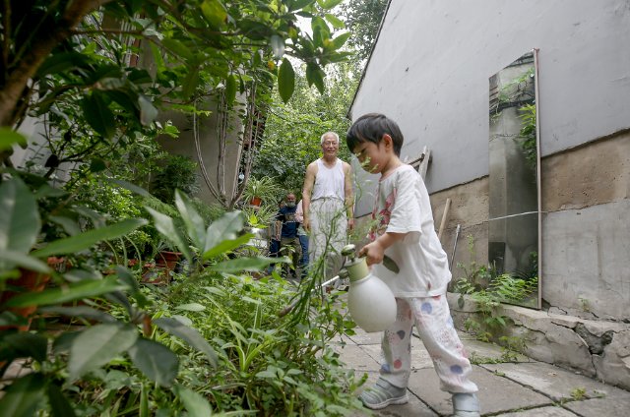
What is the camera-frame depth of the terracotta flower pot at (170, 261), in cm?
288.1
